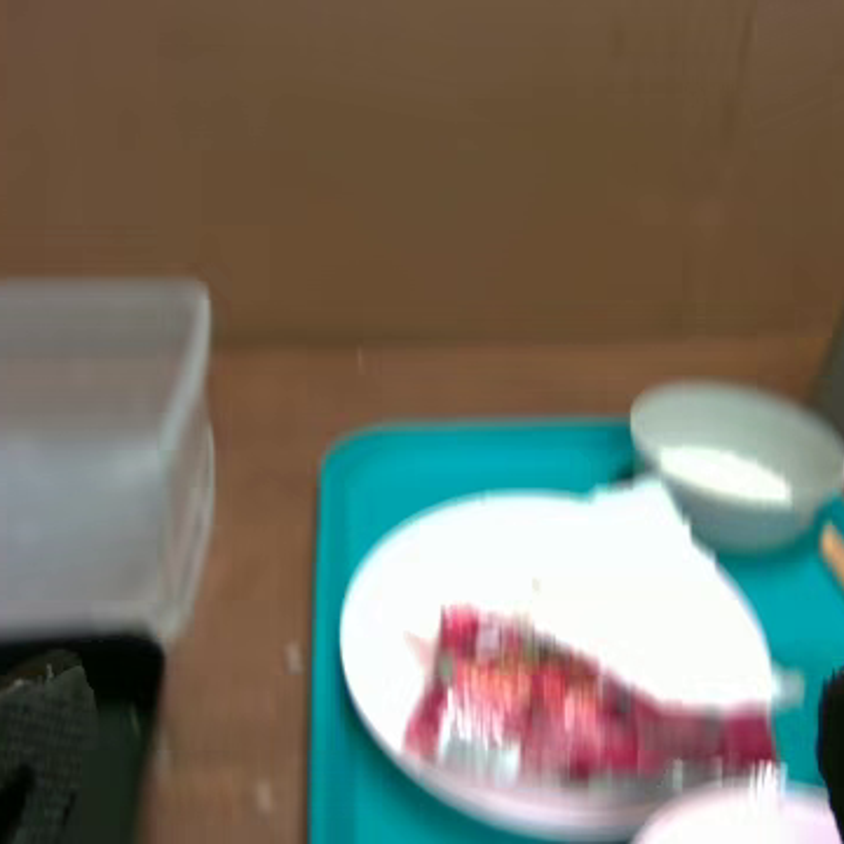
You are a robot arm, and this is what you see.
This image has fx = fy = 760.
- How far to go forward till I'm level with the white plate at (528, 540), in m? Roughly is fine. Digits only.
= 0.27
- Left of the end effector or right of it, where's the bowl at (742, 448)?
= right
- Distance the end effector must still advance to draw even with the bowl at (742, 448), in m? Roughly is fine. Digits only.
= 0.35
- Side of the white plate at (528, 540) with respect to the end effector: left or right?
= right
